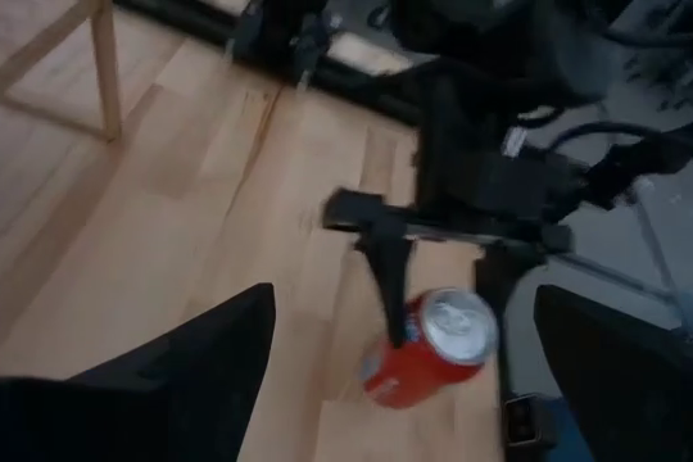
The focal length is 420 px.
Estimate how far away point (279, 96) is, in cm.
58.2
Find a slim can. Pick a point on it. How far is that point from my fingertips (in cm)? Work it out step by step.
Where the fingertips would meet: at (414, 308), depth ~ 11.0 cm
Slim can: at (452, 327), depth ~ 26.9 cm
Ahead = object depth - fingertip depth = 26.9 - 11.0 = 15.9 cm
Right of the fingertips ~ 3.9 cm
Down from the fingertips ~ 4.1 cm
Distance = sqrt(ahead**2 + right**2 + down**2) = sqrt(15.9**2 + 3.9**2 + 4.1**2) = 16.9 cm
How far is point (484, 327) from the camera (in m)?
0.276
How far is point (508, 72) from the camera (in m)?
0.247
